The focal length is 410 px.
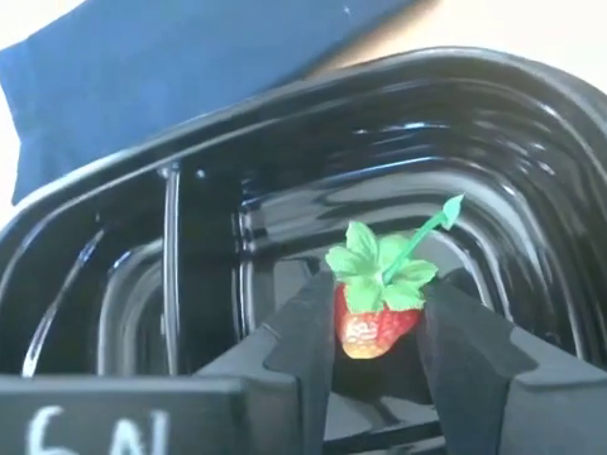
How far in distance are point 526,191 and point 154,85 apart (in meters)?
0.175

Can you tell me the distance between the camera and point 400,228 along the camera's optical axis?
146 mm

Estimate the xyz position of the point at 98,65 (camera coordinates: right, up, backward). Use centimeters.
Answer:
(-10.6, 8.4, -22.3)

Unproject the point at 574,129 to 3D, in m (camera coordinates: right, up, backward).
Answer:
(0.068, 0.025, -0.097)

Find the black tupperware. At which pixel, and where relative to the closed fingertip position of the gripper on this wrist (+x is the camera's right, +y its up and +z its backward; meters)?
(570, 190), offset (0.054, 0.029, 0.000)

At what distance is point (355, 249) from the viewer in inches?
4.47

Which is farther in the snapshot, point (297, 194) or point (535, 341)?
point (297, 194)

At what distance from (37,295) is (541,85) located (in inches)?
7.38

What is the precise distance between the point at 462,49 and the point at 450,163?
0.042 m

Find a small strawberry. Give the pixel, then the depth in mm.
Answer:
(373, 320), 103 mm

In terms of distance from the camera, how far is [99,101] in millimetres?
215

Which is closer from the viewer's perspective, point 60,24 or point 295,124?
point 295,124

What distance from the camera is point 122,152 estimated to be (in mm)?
142

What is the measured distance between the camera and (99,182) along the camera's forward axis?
0.483 feet

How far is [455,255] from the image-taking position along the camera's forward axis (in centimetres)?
13.9

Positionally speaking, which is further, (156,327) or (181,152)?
(156,327)

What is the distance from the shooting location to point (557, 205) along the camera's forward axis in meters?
0.114

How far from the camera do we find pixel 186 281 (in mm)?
143

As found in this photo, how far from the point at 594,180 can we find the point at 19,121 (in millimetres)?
256
